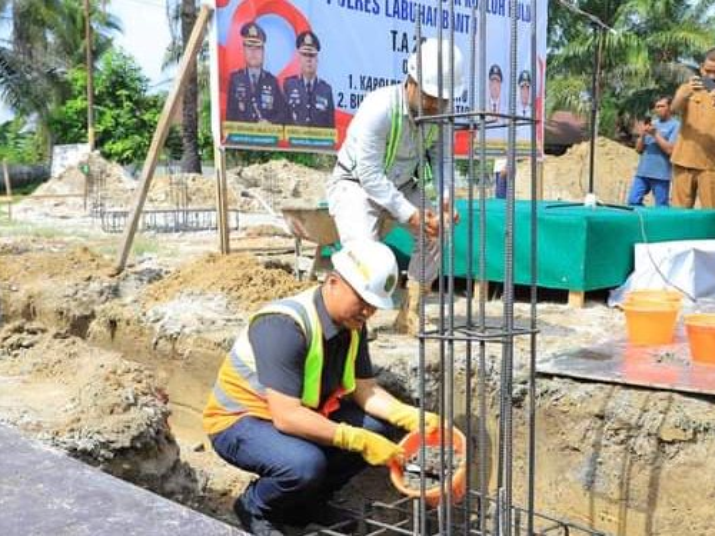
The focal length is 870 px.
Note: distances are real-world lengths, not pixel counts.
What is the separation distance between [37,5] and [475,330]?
28.2 metres

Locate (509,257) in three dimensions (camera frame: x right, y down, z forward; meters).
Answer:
(0.44, -0.03, 2.53)

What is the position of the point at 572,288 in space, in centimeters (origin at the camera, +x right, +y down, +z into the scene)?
(144, 13, 582)

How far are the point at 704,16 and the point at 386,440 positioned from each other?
1104 inches

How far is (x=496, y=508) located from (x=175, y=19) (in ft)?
77.5

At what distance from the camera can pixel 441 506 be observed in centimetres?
275

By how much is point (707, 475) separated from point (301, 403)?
1818 millimetres

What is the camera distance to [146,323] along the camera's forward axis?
573cm

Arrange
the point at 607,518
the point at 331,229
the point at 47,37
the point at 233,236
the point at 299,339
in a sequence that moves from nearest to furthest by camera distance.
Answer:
the point at 299,339 → the point at 607,518 → the point at 331,229 → the point at 233,236 → the point at 47,37

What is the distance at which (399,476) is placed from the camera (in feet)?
10.5

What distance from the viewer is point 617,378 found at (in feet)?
13.1

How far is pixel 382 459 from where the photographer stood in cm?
314

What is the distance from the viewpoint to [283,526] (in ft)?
11.3

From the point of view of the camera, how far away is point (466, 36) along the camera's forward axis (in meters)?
8.80

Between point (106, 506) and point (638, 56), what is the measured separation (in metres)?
26.2

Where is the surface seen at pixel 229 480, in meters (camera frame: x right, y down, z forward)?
(-0.71, 1.18, 4.80)

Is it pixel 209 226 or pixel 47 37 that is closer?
pixel 209 226

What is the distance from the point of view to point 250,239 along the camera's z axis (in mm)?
11912

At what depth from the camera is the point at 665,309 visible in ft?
14.8

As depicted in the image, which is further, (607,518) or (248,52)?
(248,52)

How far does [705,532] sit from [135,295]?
4.21m

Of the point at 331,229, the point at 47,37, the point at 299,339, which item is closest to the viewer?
the point at 299,339

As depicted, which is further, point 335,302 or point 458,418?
point 458,418
